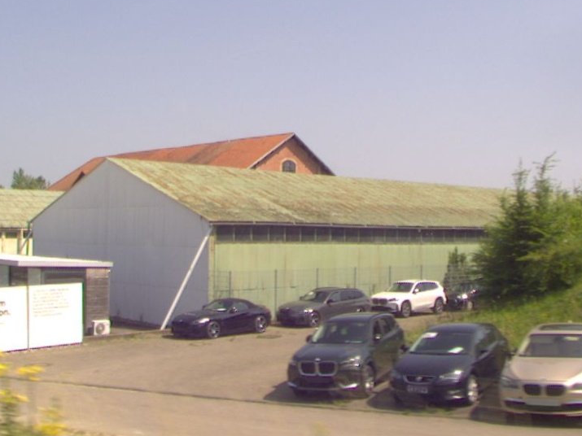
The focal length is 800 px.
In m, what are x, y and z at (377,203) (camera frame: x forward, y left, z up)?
(45.44, -4.85, 0.76)

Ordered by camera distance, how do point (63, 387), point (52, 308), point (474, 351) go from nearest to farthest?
1. point (474, 351)
2. point (63, 387)
3. point (52, 308)

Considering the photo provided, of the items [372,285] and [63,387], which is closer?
[63,387]

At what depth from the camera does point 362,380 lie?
1746cm

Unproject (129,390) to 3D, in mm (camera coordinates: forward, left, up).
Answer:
(19182, 3915, -4012)

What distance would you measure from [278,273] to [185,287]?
4367 millimetres

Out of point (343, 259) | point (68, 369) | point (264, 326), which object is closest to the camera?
point (68, 369)

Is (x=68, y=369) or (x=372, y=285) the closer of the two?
(x=68, y=369)

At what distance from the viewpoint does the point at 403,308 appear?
36935mm

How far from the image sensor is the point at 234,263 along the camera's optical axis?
34633 mm

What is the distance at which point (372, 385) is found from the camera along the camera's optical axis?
18033 mm

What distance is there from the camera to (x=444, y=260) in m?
44.9

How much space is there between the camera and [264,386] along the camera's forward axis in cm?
1917

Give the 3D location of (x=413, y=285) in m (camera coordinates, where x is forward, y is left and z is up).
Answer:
(37.72, -5.69, -3.08)

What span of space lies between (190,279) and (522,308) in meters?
16.0

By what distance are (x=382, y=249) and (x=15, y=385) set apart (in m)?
24.9

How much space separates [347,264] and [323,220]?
269cm

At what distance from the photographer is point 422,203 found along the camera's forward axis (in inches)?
1919

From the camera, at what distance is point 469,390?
1631 cm

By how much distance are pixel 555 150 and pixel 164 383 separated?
14.1 metres

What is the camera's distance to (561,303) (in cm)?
2253

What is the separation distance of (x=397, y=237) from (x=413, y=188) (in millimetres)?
11172

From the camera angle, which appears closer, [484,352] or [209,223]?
[484,352]
